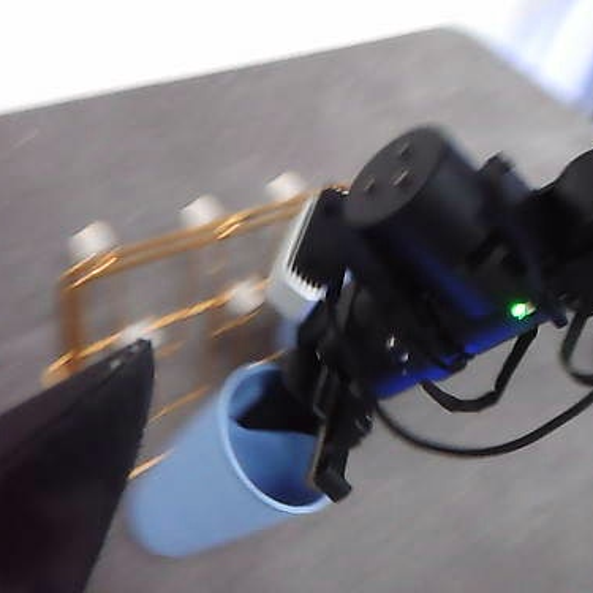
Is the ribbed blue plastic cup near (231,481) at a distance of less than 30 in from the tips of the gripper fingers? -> Yes.
